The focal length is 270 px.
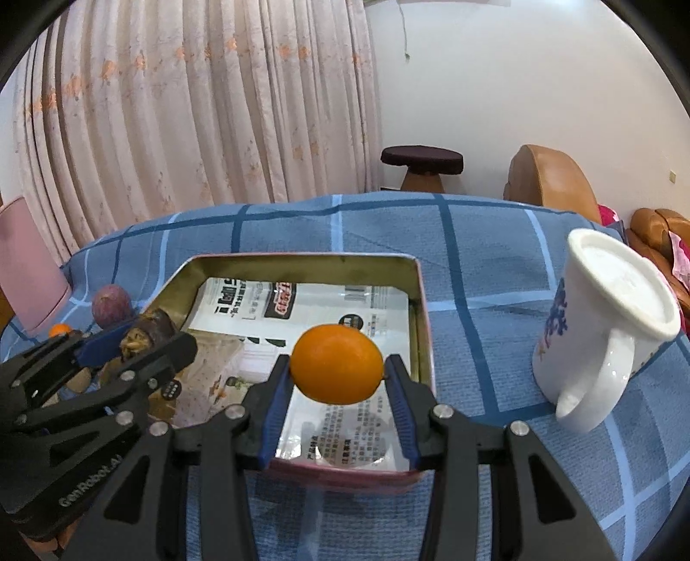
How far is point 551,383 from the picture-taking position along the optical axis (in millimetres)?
124

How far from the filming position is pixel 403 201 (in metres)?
0.242

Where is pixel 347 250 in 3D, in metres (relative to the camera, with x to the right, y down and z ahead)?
(0.010, -0.040, 0.235)

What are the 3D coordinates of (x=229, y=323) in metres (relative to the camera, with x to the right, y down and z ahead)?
(-0.092, 0.024, 0.213)

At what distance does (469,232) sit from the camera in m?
0.220

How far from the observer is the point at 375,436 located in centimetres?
13.2

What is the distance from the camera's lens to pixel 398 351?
17.8 centimetres

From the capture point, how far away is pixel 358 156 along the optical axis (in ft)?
6.446

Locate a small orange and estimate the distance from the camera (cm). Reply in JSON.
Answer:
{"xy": [337, 365], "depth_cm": 10.0}

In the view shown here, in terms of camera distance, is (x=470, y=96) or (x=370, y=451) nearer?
(x=370, y=451)

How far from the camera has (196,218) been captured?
27.2 cm

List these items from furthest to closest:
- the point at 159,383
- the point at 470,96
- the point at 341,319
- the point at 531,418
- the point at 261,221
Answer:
the point at 470,96, the point at 261,221, the point at 341,319, the point at 531,418, the point at 159,383

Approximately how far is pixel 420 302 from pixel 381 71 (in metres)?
2.535

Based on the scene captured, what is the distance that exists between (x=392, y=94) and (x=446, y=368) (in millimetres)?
2497

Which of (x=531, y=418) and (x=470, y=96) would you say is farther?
(x=470, y=96)

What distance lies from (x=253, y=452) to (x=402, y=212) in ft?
0.749

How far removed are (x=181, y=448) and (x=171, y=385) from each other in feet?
0.431

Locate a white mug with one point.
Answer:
(604, 319)

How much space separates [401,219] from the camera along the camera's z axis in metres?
0.234
